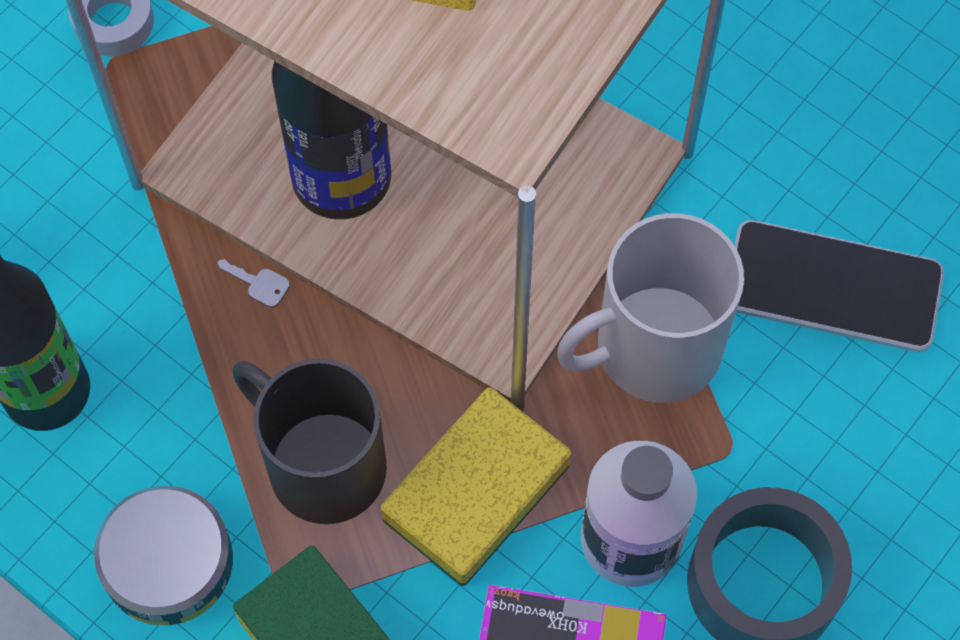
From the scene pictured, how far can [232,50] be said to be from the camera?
142.0 centimetres

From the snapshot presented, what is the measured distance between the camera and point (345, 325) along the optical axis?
1.33 meters

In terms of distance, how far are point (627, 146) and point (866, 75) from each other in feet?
0.61

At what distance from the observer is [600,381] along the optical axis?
4.326 feet

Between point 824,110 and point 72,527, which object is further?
point 824,110

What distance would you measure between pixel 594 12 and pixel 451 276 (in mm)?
316

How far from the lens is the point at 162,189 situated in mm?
1364

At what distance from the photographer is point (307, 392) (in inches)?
49.71

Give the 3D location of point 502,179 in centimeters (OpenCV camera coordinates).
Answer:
(1.2, -7.3, 102.5)

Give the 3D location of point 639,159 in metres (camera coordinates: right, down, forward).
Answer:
(0.111, -0.112, 1.373)

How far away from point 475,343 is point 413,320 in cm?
4.5

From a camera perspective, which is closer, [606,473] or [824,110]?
[606,473]

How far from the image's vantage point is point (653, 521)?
1.17m

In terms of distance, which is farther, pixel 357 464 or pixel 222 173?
pixel 222 173

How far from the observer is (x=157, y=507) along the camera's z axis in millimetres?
1250

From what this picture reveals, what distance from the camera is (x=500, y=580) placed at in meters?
1.27
